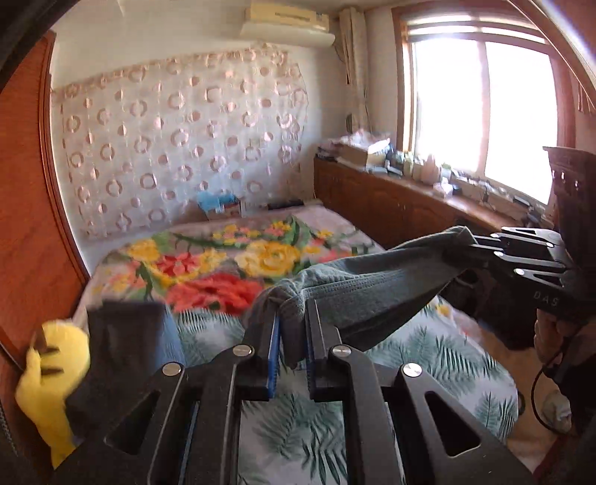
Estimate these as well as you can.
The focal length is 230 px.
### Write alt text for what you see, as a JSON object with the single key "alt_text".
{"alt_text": "A robot's view of a bedroom, with black grippers holding up a grey-green cloth in front of a bed with floral and leaf-patterned bedding, beside a bright window."}

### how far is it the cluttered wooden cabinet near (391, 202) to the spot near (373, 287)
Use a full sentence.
The distance separating the cluttered wooden cabinet near (391, 202) and the spot near (373, 287) is roughly 60.3 inches.

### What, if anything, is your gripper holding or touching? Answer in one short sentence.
The gripper is holding a piece of grey-green fabric.

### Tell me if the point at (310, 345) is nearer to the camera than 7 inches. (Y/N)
Y

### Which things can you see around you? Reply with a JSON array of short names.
["bed", "floral bedding", "leaf-patterned bedding", "grey-green fabric", "black grippers", "window", "curtain", "air conditioner", "wall hanging with ring pattern", "wooden cabinet", "yellow plush item"]

